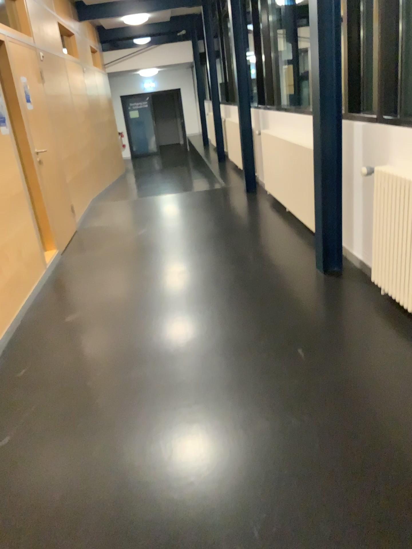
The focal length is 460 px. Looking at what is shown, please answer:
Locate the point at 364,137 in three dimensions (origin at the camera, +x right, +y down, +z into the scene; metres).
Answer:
(1.07, -0.88, 3.07)

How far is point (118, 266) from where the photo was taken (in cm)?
418

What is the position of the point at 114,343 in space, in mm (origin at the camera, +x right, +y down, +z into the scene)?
(-572, 468, 2879)

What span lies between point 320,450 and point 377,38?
8.32ft

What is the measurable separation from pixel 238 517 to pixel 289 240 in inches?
120

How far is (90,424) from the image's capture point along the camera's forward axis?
85.4 inches

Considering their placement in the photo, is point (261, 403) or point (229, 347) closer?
point (261, 403)

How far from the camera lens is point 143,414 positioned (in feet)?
7.18

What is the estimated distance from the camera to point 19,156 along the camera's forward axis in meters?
3.68

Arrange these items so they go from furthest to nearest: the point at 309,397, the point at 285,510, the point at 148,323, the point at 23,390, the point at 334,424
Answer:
the point at 148,323 → the point at 23,390 → the point at 309,397 → the point at 334,424 → the point at 285,510

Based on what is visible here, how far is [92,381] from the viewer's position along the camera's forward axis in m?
2.50

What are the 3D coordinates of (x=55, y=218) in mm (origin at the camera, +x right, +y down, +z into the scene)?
(-1509, -503, 4648)

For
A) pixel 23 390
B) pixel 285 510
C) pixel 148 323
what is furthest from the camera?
pixel 148 323

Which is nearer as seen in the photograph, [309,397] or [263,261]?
[309,397]

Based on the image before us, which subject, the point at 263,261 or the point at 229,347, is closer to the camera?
the point at 229,347

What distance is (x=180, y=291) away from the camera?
3.48m

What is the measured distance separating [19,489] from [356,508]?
1.30 metres

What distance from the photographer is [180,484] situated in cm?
177

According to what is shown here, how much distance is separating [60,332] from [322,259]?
6.40 feet

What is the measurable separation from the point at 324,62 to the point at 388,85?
0.45 meters

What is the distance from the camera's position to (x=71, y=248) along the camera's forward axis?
485cm

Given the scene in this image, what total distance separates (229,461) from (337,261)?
78.1 inches

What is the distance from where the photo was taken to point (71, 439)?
2.09 meters
